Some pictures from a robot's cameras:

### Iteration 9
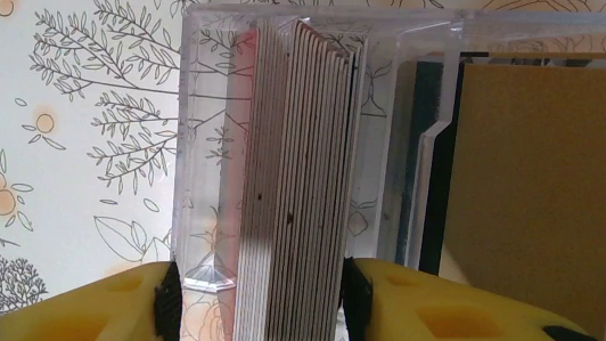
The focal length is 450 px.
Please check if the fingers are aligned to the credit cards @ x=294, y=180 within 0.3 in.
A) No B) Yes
A

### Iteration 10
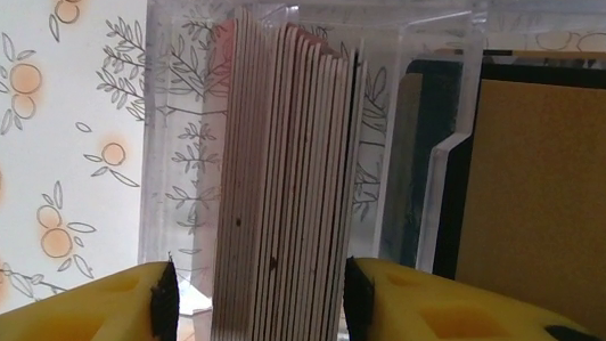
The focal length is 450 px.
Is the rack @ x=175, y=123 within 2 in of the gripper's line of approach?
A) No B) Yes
B
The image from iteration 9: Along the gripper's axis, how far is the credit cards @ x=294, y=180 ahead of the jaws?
0.3 in
